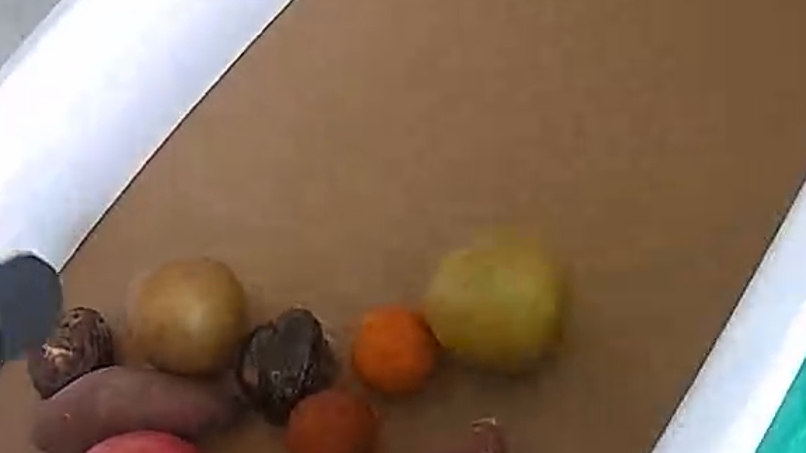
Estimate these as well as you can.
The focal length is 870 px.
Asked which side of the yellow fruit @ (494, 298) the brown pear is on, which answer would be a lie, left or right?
Right.

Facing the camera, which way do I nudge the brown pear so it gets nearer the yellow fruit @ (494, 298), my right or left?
Left.

